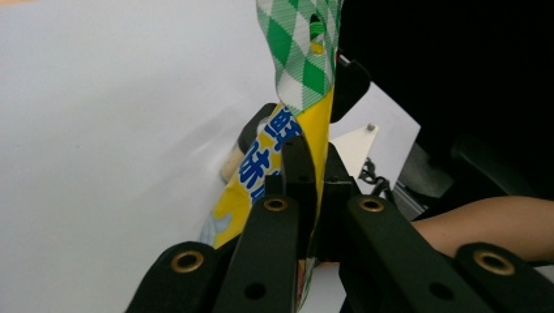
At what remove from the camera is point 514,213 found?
1.024ft

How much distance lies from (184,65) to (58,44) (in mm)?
140

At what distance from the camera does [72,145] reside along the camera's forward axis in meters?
0.27

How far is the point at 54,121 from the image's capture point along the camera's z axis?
278 millimetres

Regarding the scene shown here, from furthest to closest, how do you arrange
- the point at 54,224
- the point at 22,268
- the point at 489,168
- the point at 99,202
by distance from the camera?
the point at 489,168, the point at 99,202, the point at 54,224, the point at 22,268

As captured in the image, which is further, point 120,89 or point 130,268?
point 120,89

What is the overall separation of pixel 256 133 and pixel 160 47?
0.22m

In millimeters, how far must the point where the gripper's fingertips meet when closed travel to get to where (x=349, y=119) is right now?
394

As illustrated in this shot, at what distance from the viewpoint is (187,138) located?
33.3 cm

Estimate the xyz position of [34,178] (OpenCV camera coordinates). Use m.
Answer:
(-0.213, 0.019, 0.248)

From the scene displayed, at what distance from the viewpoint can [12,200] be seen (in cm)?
23.3

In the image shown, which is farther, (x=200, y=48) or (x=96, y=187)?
(x=200, y=48)

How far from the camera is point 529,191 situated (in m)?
0.47

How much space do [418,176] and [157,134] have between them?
1450 mm

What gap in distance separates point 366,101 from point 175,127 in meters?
0.36

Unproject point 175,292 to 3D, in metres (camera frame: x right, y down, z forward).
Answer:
(-0.018, 0.025, 0.051)

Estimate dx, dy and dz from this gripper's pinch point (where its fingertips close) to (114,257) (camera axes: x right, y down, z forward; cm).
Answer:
(-15.1, 8.6, 13.3)

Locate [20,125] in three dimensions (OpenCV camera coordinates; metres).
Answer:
(-0.240, -0.029, 0.263)

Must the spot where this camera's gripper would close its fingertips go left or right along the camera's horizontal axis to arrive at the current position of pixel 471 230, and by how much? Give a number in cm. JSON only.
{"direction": "right", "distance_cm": 19.8}

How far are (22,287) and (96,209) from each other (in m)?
0.07

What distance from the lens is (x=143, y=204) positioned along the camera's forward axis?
276mm

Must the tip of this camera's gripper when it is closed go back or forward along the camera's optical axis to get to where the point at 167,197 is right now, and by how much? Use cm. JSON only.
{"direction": "forward", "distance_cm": 17.8}

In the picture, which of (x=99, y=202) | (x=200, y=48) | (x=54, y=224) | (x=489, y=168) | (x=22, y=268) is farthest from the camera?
(x=489, y=168)

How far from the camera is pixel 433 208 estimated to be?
0.56 meters

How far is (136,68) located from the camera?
0.35m

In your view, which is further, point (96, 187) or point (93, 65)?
point (93, 65)

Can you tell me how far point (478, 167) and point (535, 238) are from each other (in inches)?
6.62
